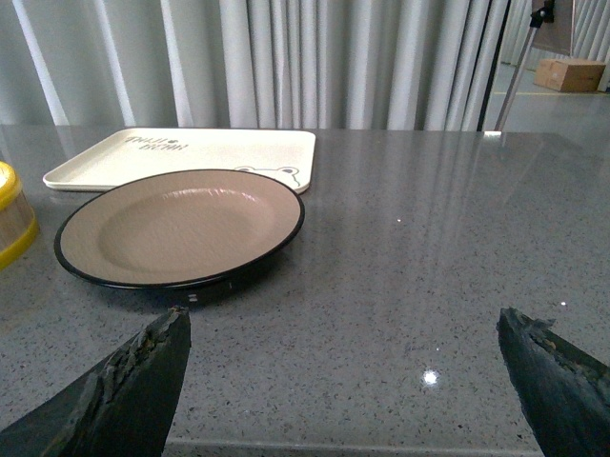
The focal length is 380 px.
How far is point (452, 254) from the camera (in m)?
0.392
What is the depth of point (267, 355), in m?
0.278
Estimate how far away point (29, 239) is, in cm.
40.6
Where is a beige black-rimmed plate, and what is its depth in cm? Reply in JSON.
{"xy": [181, 228], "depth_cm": 39.0}
